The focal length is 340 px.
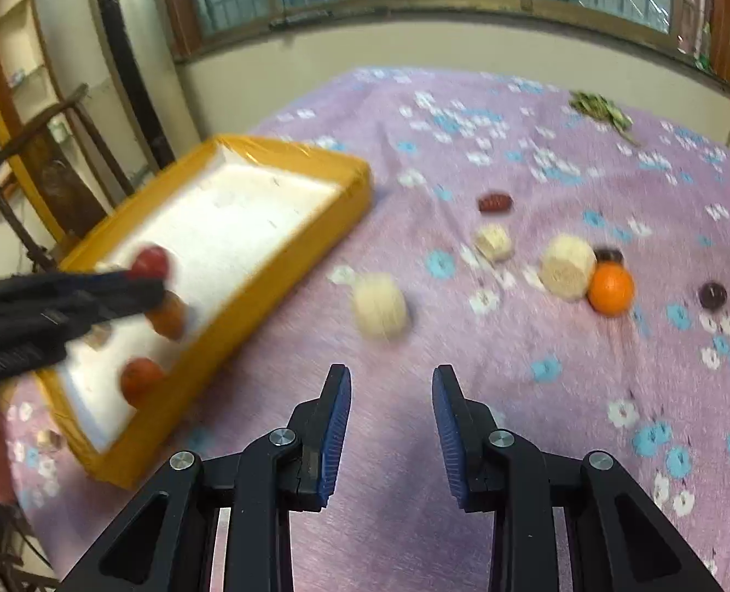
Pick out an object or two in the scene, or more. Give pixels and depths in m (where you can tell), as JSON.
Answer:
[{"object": "dark plum", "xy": [713, 295]}, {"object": "purple flowered cloth", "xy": [554, 414], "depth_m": 0.155}, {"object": "red date", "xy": [493, 203], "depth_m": 0.252}]

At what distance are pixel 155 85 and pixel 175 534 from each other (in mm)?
2005

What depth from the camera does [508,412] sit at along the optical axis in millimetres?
162

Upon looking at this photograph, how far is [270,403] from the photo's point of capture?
187 mm

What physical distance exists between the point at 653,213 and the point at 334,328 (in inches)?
12.64

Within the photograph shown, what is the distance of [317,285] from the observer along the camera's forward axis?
0.793 ft

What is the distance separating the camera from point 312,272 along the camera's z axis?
251 millimetres

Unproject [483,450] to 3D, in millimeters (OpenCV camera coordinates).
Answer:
(29, 39, 75)

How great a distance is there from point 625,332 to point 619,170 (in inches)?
9.21

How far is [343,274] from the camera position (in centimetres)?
24.4

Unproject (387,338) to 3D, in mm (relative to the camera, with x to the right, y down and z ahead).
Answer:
(14, 26, 203)

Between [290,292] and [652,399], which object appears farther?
[290,292]

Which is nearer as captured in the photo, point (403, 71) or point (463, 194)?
point (463, 194)

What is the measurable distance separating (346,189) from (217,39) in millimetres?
1922

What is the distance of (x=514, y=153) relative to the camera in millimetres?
320

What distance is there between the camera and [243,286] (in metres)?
0.196

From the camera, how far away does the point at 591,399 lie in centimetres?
15.4

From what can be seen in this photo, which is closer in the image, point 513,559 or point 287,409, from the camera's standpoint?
point 513,559
